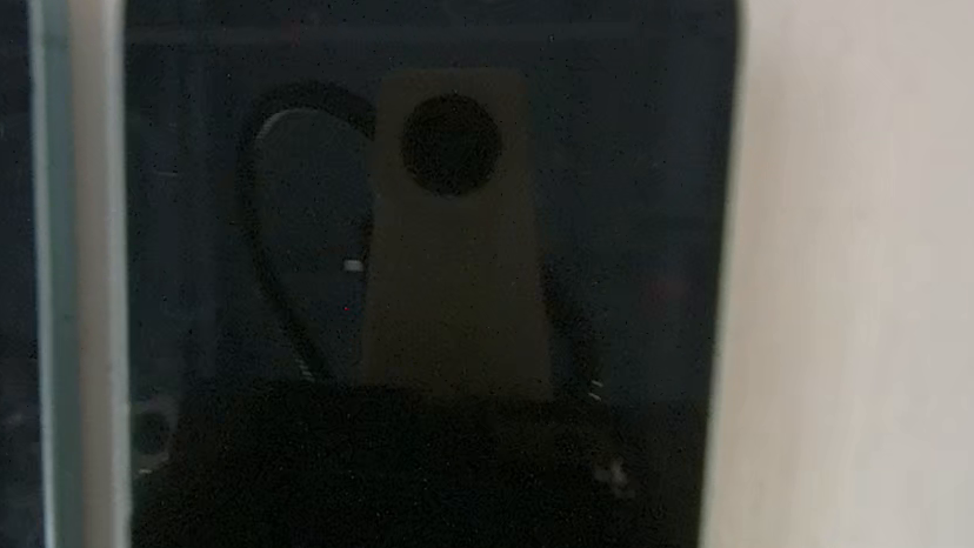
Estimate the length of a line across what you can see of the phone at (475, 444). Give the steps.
Physical size ≈ 7.0 cm
Endpoints: (132, 444), (704, 444)
Size in pixels = 704 - 132 = 572 px
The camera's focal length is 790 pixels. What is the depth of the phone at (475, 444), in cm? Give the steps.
Depth = focal length · physical size / size in pixels = 790 · 7.0 / 572 = 9.7 cm
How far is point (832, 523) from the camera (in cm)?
10.3
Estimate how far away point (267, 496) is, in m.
0.099
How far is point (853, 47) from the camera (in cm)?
9.7
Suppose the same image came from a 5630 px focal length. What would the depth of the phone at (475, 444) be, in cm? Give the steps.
Depth = focal length · physical size / size in pixels = 5630 · 7.0 / 572 = 68.9 cm
